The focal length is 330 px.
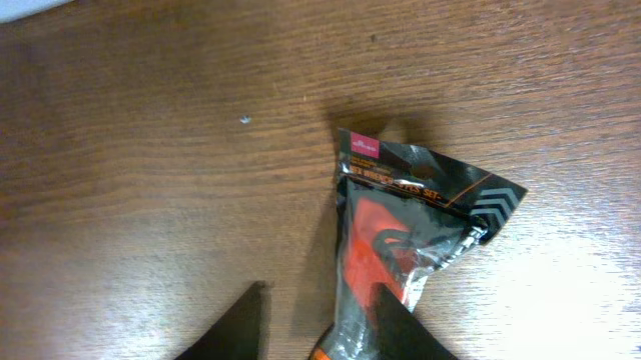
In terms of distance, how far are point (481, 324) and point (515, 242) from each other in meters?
0.05

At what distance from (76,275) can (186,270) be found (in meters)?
0.08

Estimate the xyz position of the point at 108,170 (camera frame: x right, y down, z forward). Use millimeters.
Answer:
(-124, -5, 191)

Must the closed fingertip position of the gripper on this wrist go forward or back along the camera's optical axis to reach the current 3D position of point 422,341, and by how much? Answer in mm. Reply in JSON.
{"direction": "back", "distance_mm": 34}

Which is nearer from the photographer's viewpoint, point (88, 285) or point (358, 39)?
point (358, 39)

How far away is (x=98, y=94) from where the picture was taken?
0.592 feet

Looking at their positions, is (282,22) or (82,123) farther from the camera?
(82,123)

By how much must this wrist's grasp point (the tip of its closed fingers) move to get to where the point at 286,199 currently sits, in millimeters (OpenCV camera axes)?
(-17, -23, 84)

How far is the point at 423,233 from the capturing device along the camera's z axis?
0.449ft

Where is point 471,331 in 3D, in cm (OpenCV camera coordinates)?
(8.6, 8.6, 18.1)

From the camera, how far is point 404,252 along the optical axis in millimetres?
138

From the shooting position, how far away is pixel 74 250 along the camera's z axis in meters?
0.21

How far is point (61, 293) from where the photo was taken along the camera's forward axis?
0.717 ft

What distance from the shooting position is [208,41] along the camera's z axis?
165 millimetres

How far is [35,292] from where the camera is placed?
22.2 cm

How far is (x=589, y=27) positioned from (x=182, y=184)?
21.2 centimetres

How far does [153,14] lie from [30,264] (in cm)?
18.6

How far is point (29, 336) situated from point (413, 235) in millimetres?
280

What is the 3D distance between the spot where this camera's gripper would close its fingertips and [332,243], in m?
0.09

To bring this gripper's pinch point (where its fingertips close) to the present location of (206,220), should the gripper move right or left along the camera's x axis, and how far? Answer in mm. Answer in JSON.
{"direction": "left", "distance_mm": 64}

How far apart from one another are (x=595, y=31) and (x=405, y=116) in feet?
0.28

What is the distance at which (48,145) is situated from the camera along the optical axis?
19.3 centimetres

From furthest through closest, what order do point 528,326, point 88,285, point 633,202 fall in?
1. point 88,285
2. point 528,326
3. point 633,202

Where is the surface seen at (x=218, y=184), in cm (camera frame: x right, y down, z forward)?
(-5.6, 0.3, 18.3)

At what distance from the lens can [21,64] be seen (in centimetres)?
18.3

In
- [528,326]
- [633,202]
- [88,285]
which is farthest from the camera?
[88,285]
